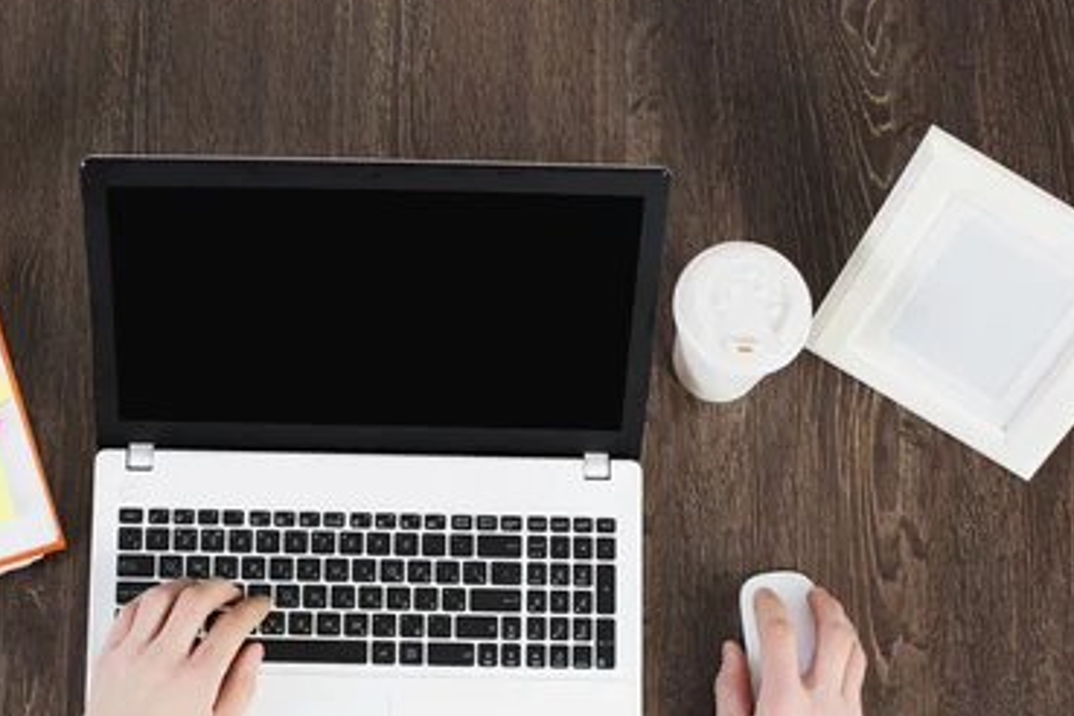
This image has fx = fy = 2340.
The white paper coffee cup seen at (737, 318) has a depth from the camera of 5.1 ft.
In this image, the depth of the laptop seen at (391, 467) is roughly 5.3 ft.
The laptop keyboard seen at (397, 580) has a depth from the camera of 5.2 ft.
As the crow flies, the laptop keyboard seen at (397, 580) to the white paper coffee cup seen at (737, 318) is 1.0 ft.
